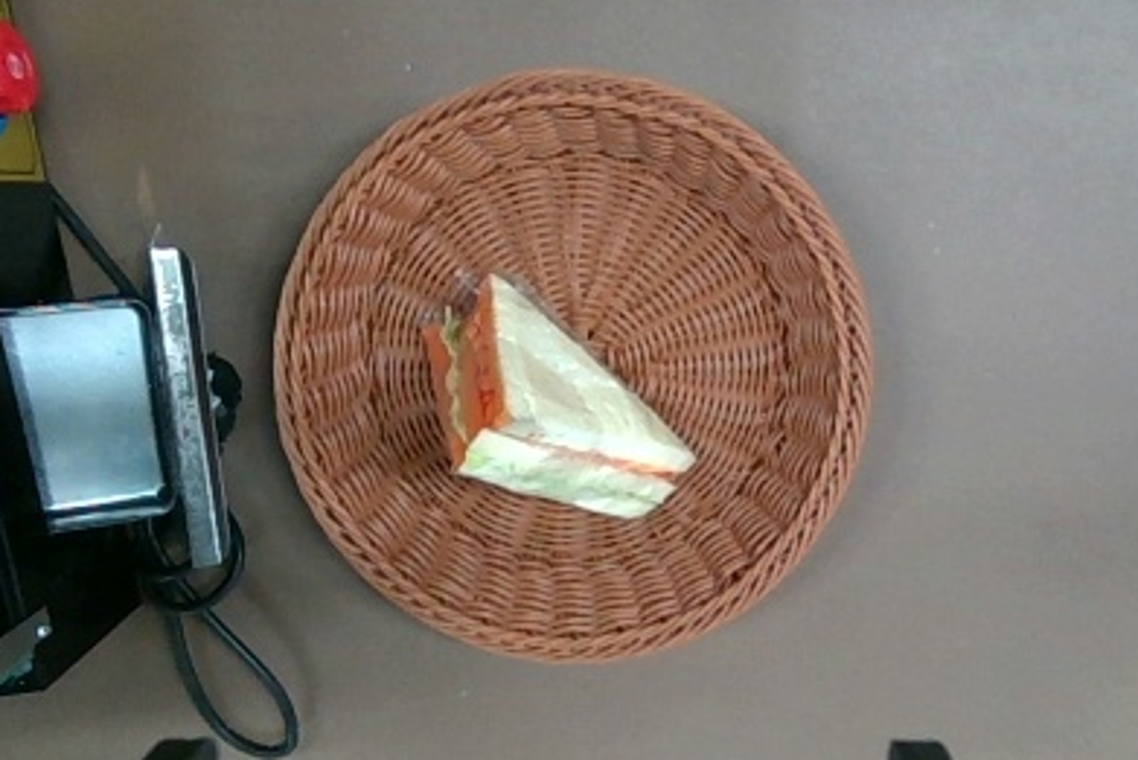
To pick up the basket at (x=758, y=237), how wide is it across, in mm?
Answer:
Best guess: 291mm.
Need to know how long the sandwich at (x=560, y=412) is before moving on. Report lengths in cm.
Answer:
My estimate is 14.0cm.
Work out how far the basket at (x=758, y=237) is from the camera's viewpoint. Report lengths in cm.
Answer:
57.3cm or so.
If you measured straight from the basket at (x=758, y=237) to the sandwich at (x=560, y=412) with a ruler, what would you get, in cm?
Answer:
About 14.7cm, straight-line.
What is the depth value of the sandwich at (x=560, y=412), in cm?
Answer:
About 50.2cm.
